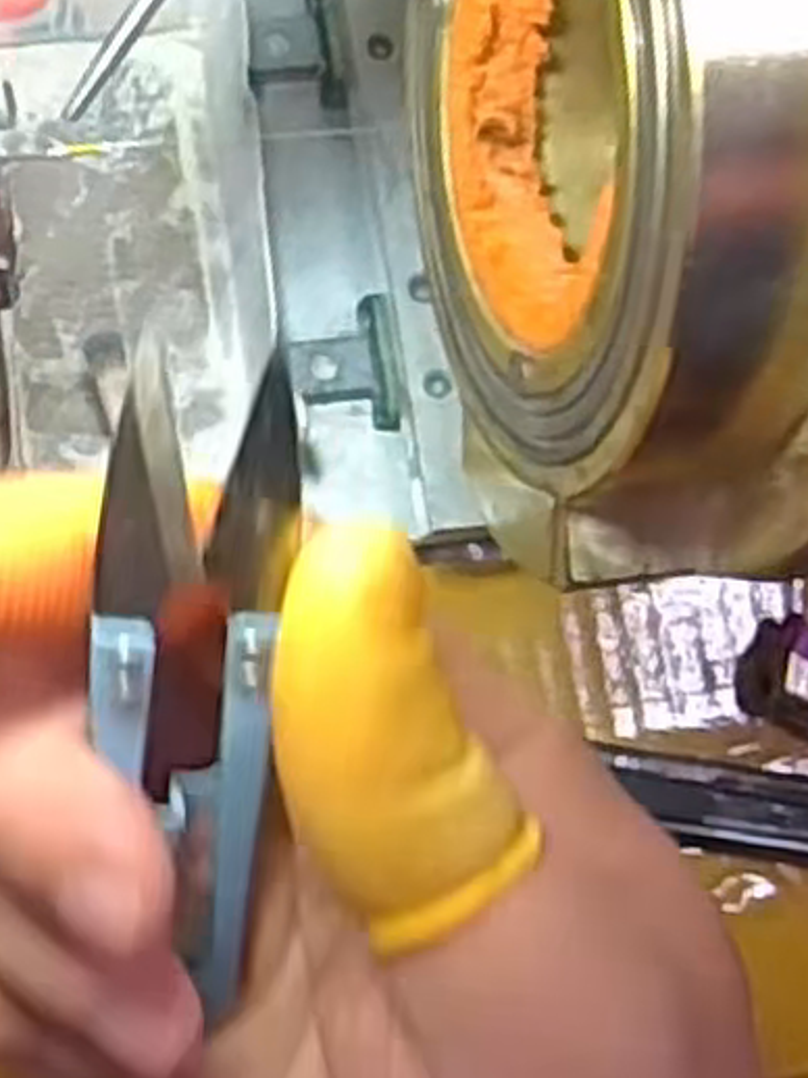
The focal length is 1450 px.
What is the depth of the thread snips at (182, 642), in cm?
17.2
